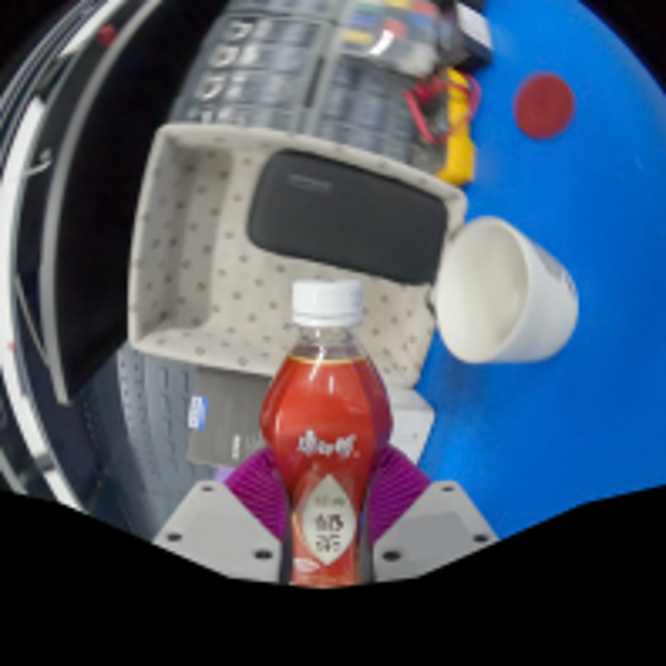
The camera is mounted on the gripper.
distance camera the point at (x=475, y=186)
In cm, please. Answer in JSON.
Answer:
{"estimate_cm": 27.8}
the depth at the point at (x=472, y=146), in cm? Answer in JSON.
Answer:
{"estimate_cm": 27.0}
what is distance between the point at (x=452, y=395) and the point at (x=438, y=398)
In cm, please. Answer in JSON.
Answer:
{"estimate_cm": 2.5}
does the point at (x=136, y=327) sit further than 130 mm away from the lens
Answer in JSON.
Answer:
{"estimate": true}
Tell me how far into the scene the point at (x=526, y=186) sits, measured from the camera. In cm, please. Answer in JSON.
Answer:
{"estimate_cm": 20.2}
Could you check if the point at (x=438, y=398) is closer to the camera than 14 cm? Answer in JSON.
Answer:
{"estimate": false}
